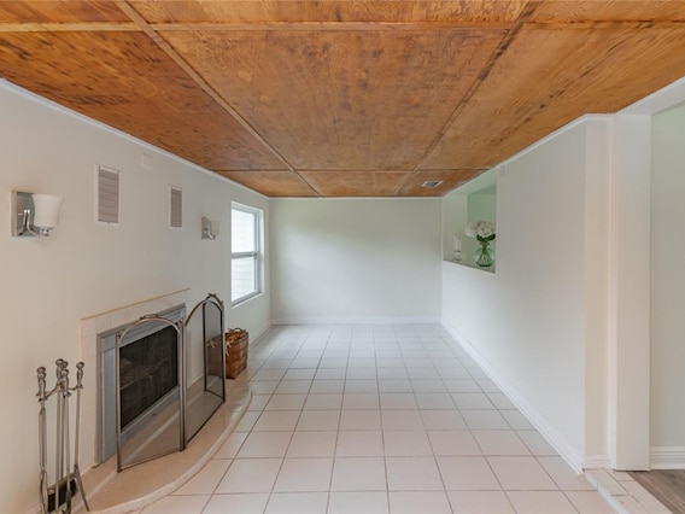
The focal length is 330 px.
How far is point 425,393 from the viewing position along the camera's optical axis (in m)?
3.07

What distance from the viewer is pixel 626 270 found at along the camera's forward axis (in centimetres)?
189

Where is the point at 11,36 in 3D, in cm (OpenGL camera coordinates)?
(-117, 78, -117)

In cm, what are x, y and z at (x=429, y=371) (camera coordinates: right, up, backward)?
(98, -127, -362)

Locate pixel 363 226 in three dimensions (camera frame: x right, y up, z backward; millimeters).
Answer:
(375, 535, -5680)

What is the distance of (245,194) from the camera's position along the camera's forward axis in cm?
451

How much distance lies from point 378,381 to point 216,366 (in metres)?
1.62

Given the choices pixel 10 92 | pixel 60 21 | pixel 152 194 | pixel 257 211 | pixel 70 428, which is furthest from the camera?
pixel 257 211

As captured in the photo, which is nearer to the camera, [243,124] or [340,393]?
[243,124]

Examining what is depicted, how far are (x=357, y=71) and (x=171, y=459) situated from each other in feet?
8.14

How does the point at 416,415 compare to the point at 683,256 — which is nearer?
the point at 683,256

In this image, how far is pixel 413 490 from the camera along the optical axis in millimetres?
1874

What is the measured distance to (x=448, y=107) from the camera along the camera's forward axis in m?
1.79

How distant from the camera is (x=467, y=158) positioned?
2.90 metres

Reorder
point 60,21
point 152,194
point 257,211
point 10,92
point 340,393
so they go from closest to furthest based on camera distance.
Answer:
1. point 60,21
2. point 10,92
3. point 152,194
4. point 340,393
5. point 257,211

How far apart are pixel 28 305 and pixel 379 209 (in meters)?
4.73

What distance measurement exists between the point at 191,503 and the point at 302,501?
2.01 feet

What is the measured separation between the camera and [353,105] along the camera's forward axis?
1.76 metres

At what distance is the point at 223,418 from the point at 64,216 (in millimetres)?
1796

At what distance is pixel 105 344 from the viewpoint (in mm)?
2022

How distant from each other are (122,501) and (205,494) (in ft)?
1.35

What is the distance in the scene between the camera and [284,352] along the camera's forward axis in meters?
4.28

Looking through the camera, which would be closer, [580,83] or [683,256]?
[580,83]
